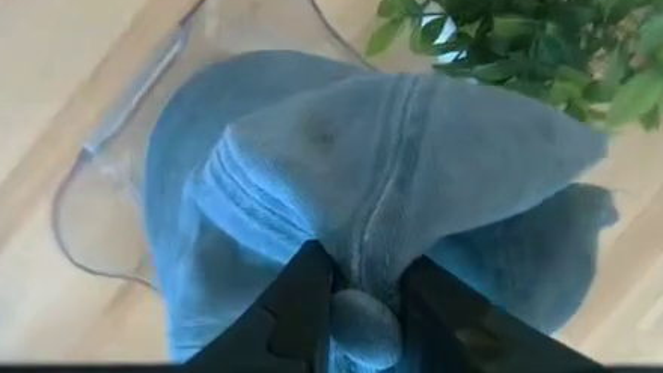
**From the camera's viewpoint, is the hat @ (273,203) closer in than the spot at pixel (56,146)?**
Yep

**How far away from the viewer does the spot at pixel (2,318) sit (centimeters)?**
31.8 centimeters

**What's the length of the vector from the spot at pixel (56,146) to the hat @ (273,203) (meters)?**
0.262 meters

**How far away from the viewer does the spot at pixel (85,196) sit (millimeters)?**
315 millimeters

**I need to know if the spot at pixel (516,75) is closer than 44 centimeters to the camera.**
Yep

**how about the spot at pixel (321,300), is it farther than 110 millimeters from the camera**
Nope

